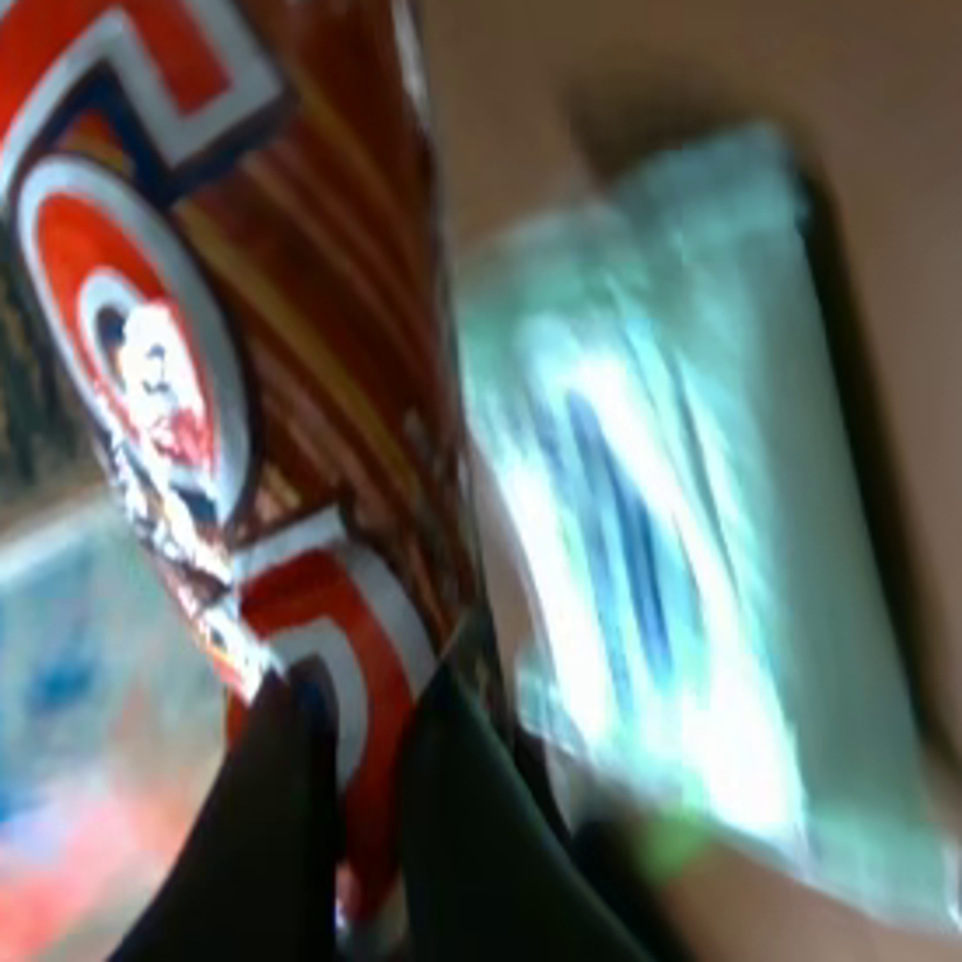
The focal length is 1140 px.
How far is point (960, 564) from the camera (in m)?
0.153
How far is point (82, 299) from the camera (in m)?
0.081
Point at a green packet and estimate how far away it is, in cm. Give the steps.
Position in the image: (708, 666)
Edges: (535, 602), (866, 527)
Apparent size = √((866 - 535)² + (602 - 527)²) = 339 px
Actual size ≈ 5.4 cm
Depth = focal length · actual size / apparent size = 1140 · 5.4 / 339 = 18.2 cm
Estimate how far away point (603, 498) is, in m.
0.171
